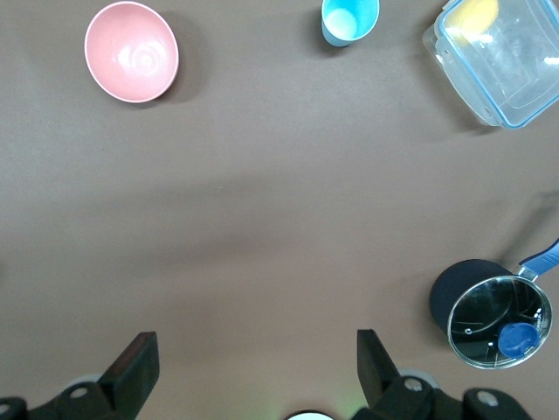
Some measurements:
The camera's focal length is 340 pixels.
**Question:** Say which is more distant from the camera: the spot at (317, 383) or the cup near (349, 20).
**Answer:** the spot at (317, 383)

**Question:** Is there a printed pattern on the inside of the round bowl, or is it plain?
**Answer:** The inside of the bowl is plain, with no printed pattern.

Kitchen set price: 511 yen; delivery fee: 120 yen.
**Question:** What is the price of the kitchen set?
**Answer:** 511 yen

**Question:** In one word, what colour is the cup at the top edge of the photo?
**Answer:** Blue

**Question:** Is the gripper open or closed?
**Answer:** The gripper is open, with its two black fingers spread apart.

